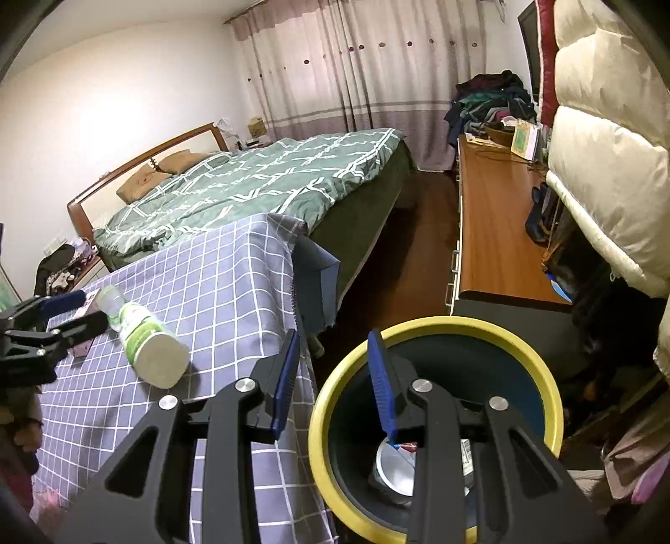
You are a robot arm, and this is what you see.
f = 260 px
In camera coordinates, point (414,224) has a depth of 1.78 m.
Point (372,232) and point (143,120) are 2.52 m apart.
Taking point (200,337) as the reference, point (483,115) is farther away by 1.08 m.
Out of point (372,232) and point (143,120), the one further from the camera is point (143,120).
